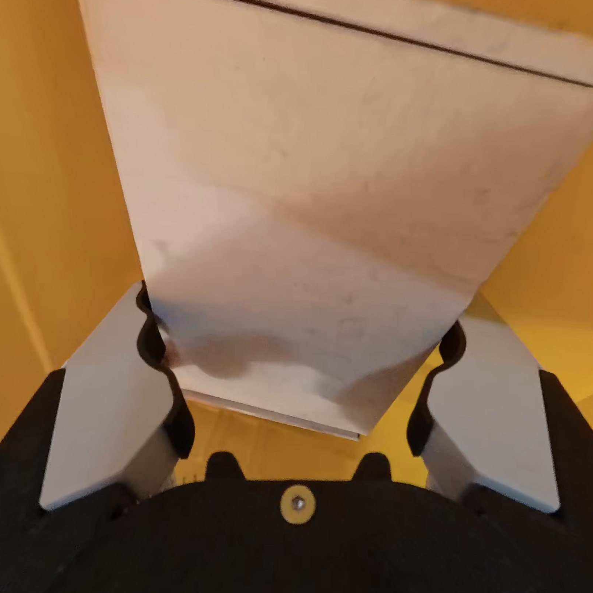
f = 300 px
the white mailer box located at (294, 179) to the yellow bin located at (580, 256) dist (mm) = 133
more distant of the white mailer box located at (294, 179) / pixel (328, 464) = pixel (328, 464)
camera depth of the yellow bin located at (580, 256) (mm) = 123
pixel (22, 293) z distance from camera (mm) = 88
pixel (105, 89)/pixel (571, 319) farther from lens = pixel (571, 319)
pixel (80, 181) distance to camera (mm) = 89
